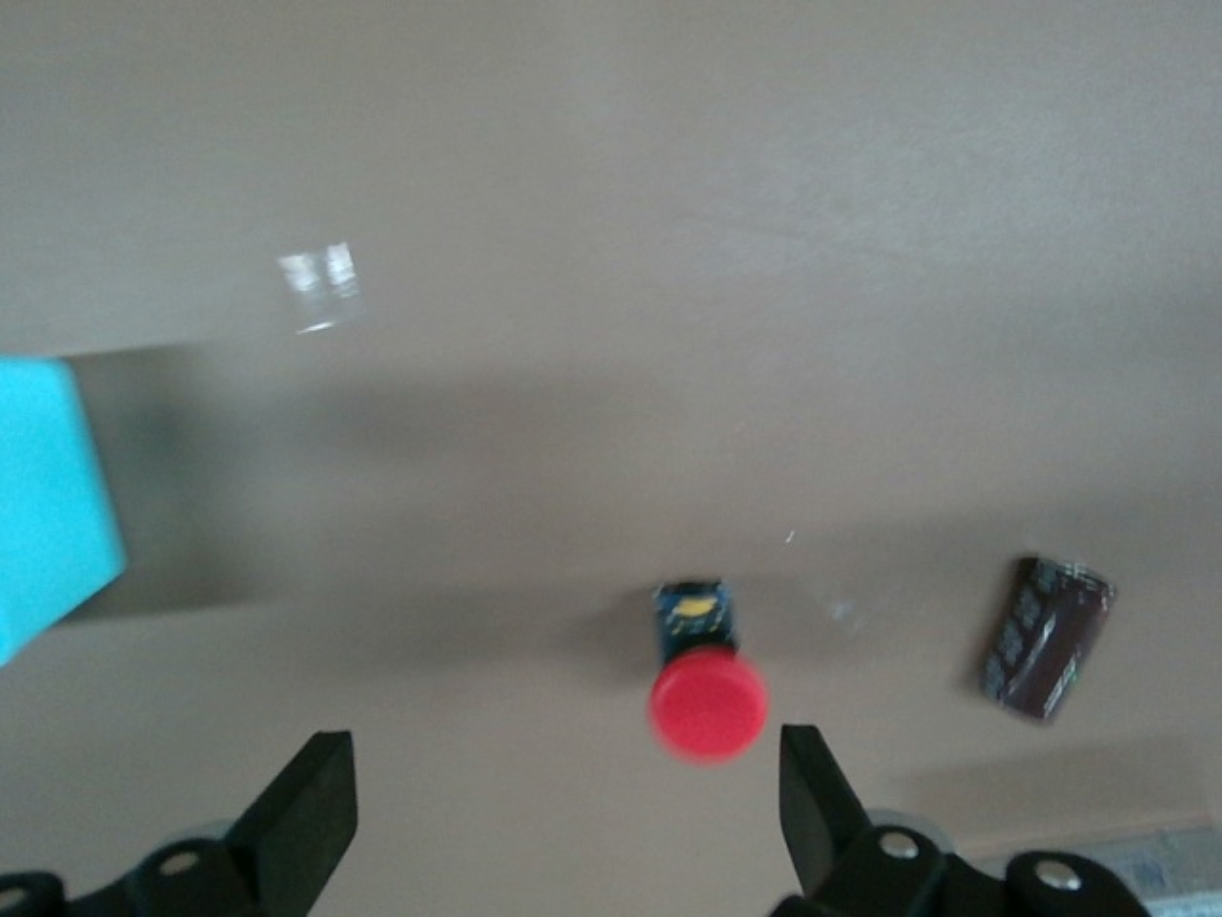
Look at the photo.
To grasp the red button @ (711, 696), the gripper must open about 4 cm.
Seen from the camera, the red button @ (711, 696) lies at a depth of 24 cm.
